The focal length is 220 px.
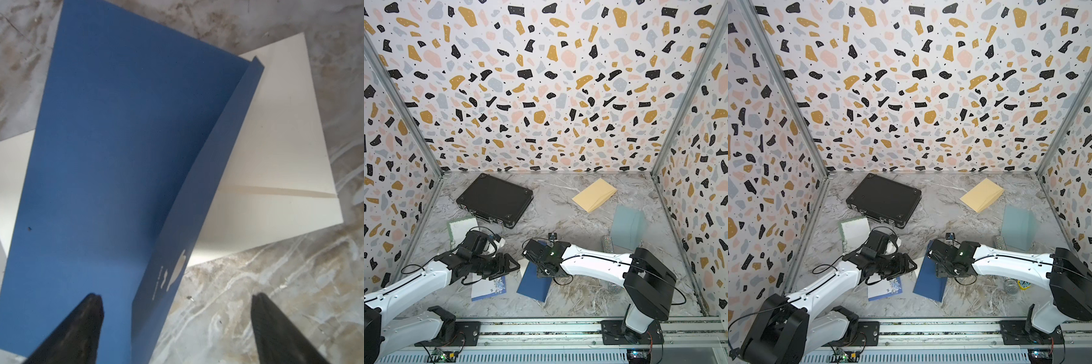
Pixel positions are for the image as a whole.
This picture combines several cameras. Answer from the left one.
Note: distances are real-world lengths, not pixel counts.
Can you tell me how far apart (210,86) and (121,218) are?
8.9 centimetres

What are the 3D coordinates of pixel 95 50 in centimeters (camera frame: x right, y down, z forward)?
(-4.8, -6.8, 12.0)

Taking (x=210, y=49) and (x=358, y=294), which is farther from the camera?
(x=358, y=294)

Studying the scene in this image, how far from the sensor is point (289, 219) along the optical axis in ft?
0.464

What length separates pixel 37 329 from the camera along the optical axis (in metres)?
0.149

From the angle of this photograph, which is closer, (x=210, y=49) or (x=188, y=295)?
(x=210, y=49)

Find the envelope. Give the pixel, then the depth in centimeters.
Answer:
[113, 153], 13.1 centimeters

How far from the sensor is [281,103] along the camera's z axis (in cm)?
13.4

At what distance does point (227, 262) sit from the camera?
0.148 metres

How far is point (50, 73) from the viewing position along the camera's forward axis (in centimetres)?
12.1

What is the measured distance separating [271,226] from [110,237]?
10.3 centimetres

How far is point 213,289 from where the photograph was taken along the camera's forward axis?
0.151m

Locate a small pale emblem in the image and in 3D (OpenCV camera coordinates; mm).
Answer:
(176, 269), at (-3, 45, 124)

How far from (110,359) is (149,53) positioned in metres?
0.186

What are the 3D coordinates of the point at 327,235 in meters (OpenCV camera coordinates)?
(0.093, 0.032, 0.144)

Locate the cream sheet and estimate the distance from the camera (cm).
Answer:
[276, 153], 13.7 cm

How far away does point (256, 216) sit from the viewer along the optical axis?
14.1cm

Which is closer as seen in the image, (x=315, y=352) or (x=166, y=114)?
(x=315, y=352)

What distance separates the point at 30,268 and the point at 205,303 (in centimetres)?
11.8

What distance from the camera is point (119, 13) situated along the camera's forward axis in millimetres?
116
